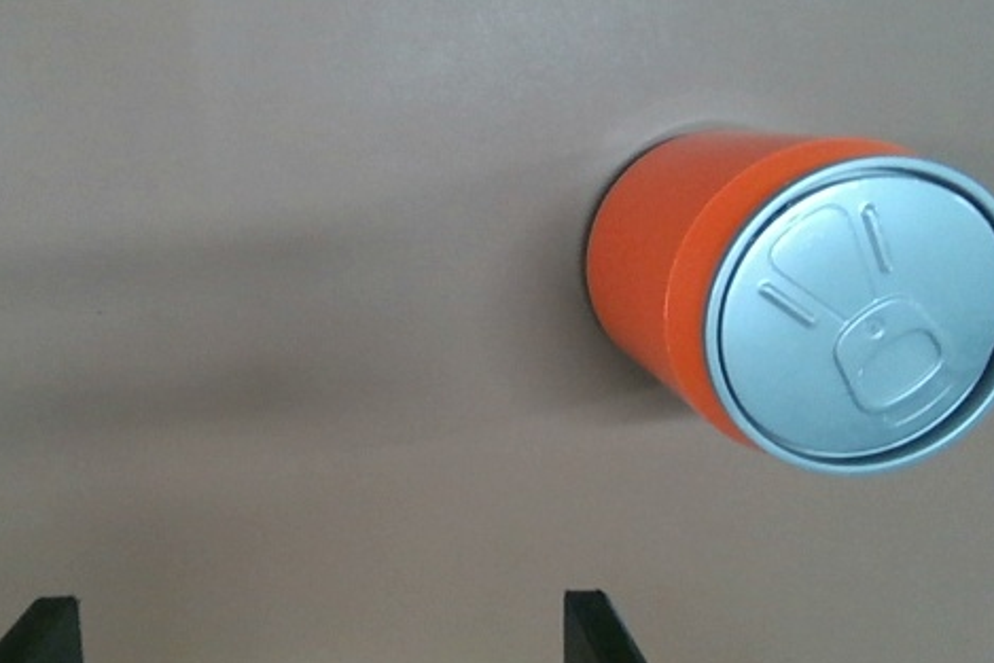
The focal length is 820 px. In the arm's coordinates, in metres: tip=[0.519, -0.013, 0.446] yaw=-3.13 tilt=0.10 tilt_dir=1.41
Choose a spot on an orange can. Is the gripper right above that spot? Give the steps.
Orange can: pixel (823, 291)
Going straight down, the gripper lands at: (368, 256)
Gap right in the picture: about 0.230 m
Gap up in the picture: about 0.011 m (as if seen from straight overhead; perspective puts the point's pixel below the landing spot)
Picture right, in the arm's axes = (cos(yaw), sin(yaw)) = (cos(-3.13), sin(-3.13)) = (-1.000, -0.012)
Picture up, in the arm's axes = (-sin(yaw), cos(yaw)) = (0.012, -1.000)
Move = gap right * picture right + gap up * picture up = 0.230 * (-1.000, -0.012) + 0.011 * (0.012, -1.000) = (-0.230, -0.014) m
New position = tip + move = (0.519, -0.013) + (-0.230, -0.014) = (0.289, -0.027) m
Length of the move = sqrt((-0.230)^2 + (-0.014)^2) = 0.230 m
Lined up (within 0.02 m)? 0.230 >= 0.02, so no
